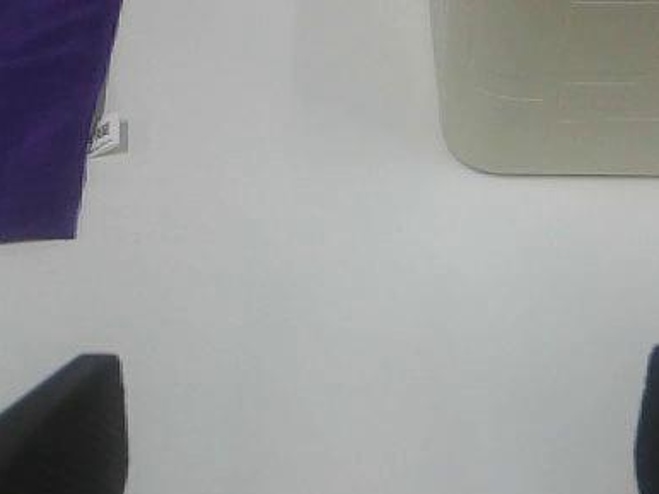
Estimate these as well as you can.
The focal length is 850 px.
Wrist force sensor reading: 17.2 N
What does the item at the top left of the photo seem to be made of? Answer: Fabric
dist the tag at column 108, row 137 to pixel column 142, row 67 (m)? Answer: 0.057 metres.
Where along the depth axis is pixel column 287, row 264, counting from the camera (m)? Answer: 0.428 metres.
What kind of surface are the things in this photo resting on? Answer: They are resting on a plain, smooth white surface.
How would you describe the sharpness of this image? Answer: Slightly soft and grainy
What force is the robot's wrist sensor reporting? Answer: The wrist sensor is reporting a force of 17.2 N.
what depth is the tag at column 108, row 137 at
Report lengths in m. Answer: 0.479 metres.
